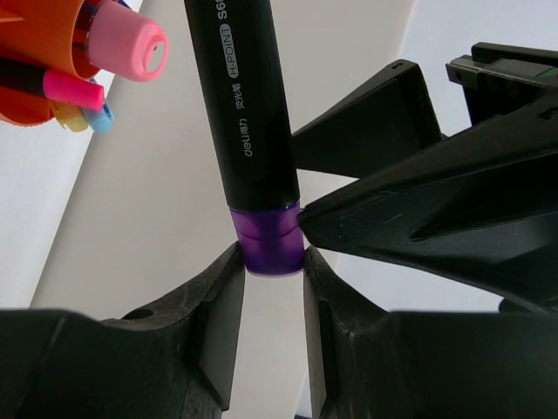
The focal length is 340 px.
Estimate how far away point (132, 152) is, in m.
0.623
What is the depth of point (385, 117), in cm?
16.9
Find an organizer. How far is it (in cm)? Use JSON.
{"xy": [36, 26], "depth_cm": 19.2}
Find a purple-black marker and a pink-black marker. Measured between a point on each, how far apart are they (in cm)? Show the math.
Purple-black marker: pixel (233, 30), depth: about 9.5 cm
Pink-black marker: pixel (36, 80), depth: about 21.4 cm
Gap in the image plane: about 14.7 cm
Depth gap = 21.4 - 9.5 = 11.9 cm
Straight-line distance = sqrt(gap in the image plane^2 + depth gap^2) = sqrt(14.7^2 + 11.9^2) = 18.9 cm
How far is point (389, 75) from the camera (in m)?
0.165
